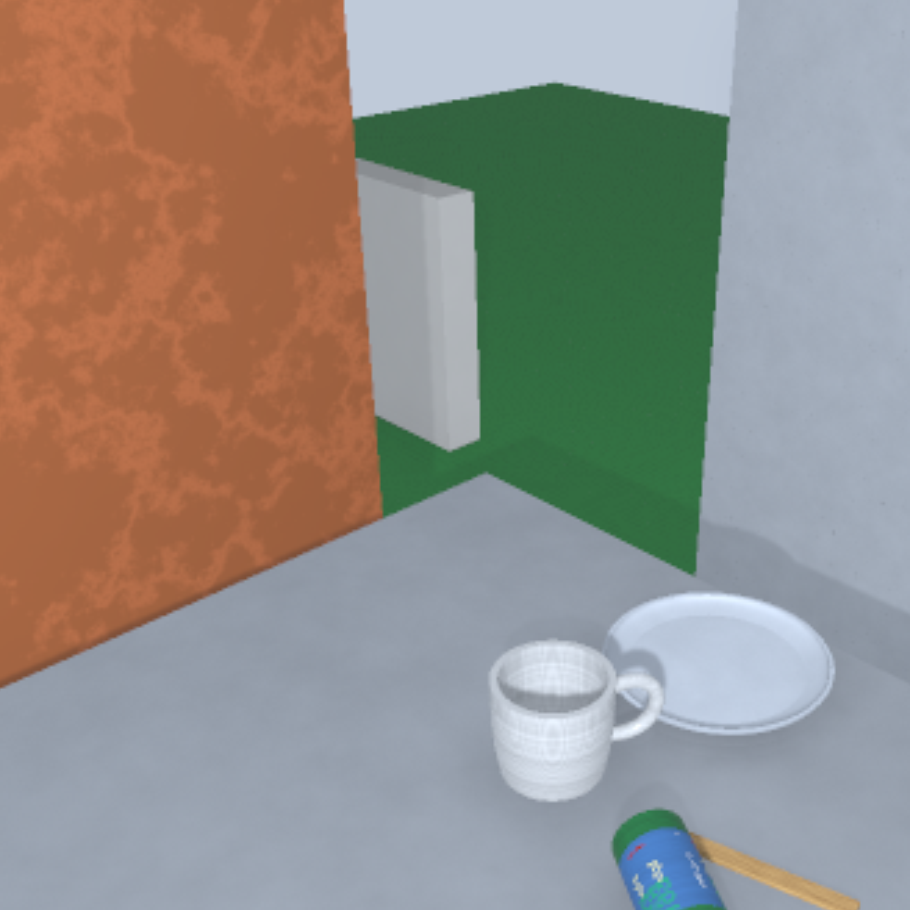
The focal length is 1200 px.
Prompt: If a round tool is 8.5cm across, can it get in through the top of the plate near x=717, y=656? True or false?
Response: True.

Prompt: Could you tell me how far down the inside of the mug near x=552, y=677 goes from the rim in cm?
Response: 6.5cm.

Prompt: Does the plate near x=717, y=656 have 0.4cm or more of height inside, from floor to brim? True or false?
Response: True.

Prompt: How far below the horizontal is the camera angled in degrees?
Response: 27°.

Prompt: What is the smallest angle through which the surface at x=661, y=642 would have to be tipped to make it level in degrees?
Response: 0°.

